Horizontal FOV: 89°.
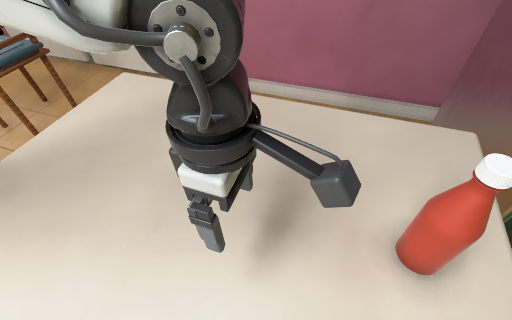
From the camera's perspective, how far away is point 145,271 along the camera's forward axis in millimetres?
350

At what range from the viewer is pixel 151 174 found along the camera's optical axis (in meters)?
0.467

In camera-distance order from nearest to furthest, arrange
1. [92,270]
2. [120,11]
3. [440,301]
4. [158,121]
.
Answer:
[120,11], [440,301], [92,270], [158,121]

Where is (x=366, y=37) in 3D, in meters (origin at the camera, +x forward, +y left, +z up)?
(1.784, -0.749, 0.831)

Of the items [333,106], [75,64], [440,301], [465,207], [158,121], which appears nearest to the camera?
[465,207]

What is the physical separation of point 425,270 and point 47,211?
0.552 meters

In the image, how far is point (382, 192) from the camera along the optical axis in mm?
423

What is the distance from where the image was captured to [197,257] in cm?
36.0

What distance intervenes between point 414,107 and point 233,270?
2.083m

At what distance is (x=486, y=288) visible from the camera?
1.053 feet

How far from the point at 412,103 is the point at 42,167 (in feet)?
7.298

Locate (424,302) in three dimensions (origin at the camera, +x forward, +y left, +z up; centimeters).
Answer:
(31.3, -20.0, -16.9)

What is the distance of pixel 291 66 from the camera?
6.954 ft

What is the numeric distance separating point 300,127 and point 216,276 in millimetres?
327

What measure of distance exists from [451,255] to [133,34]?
0.354 metres

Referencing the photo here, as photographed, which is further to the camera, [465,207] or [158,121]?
[158,121]

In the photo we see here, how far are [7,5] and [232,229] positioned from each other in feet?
1.087

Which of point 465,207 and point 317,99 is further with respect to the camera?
point 317,99

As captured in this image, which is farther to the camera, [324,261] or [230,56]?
[324,261]

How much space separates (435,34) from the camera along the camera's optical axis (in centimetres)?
163.9

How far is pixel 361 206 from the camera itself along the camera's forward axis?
0.406 meters

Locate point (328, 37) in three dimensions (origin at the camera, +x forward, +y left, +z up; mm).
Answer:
(1868, -515, 870)

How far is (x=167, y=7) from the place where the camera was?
11.4 cm
